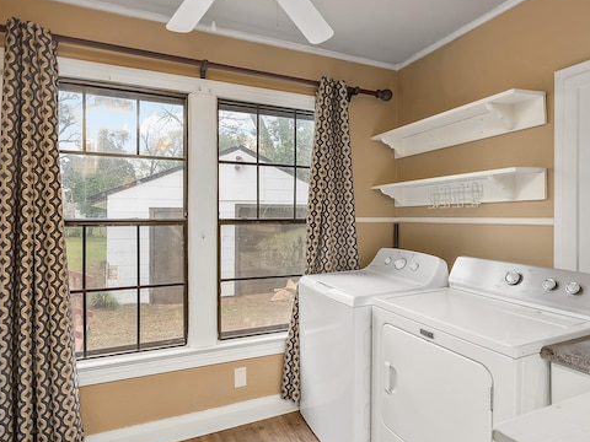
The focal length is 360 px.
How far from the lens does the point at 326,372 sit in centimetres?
204

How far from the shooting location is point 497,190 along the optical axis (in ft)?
6.83

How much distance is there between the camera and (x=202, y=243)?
2.28m

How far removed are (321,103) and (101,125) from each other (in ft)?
4.52

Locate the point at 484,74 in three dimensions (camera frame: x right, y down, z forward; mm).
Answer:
(1148, -886, 2176)

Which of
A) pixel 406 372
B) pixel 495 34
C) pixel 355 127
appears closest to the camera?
pixel 406 372

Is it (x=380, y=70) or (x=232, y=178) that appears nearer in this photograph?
(x=232, y=178)

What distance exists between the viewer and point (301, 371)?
93.7 inches

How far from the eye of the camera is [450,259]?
7.92ft

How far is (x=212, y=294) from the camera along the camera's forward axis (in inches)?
91.1

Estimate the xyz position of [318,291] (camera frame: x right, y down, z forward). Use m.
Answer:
(0.14, 0.41, 2.09)

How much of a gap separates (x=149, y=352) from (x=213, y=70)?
1.80m

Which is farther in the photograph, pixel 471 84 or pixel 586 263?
pixel 471 84

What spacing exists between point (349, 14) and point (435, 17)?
0.53 m

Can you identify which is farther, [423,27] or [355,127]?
[355,127]

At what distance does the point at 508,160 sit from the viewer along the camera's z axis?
2.05 m

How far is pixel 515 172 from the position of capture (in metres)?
1.78

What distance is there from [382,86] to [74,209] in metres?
2.34

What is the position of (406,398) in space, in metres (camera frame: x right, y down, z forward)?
(0.49, 0.79, 1.59)

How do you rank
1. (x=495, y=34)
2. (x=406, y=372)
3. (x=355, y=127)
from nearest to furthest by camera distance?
(x=406, y=372), (x=495, y=34), (x=355, y=127)

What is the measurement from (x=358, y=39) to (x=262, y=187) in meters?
1.20

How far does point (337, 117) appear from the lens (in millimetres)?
2527

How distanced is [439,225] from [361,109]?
105 cm
